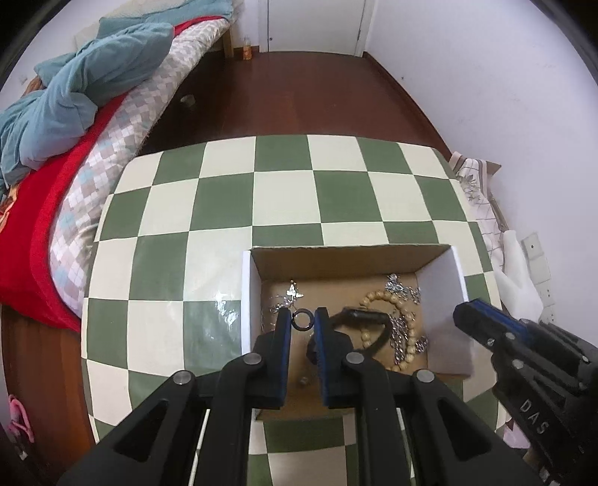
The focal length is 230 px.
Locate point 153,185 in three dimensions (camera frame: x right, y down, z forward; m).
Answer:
(-0.209, -0.097, 0.267)

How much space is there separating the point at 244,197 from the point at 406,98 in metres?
1.503

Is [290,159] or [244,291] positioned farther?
[290,159]

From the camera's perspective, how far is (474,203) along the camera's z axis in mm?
580

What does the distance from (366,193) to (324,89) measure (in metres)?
1.296

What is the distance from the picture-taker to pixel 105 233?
234 millimetres

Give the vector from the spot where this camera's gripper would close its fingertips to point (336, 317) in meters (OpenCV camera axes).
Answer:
(0.033, 0.024, 0.074)

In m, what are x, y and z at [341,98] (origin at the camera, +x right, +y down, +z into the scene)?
(0.241, -0.927, 1.128)

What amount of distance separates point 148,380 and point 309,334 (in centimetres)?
18.1

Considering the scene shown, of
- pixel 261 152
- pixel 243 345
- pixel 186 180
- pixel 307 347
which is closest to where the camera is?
pixel 243 345

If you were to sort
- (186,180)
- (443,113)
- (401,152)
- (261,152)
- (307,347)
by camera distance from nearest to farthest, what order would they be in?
(307,347)
(186,180)
(261,152)
(401,152)
(443,113)

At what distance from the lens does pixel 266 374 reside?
0.237 ft

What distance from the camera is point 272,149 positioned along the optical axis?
0.979 ft

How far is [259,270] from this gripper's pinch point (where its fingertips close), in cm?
7.8

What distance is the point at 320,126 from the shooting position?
0.996m

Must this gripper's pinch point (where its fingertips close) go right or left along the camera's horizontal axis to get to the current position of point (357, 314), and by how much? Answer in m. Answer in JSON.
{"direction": "right", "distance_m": 0.047}

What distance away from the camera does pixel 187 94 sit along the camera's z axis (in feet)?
3.612

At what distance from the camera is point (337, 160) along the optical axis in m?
0.297

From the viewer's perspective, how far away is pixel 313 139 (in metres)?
0.312

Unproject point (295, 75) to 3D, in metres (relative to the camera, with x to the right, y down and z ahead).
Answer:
(-0.036, -1.229, 1.230)

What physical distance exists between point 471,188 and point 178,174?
77.8cm

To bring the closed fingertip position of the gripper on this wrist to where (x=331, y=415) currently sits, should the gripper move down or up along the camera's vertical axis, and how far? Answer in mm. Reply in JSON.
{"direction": "down", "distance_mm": 71}

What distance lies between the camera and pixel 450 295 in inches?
6.96

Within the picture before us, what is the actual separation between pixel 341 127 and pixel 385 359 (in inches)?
42.98

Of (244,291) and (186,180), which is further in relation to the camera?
(186,180)

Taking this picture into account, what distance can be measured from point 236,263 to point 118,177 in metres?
0.271

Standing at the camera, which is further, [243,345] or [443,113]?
[443,113]
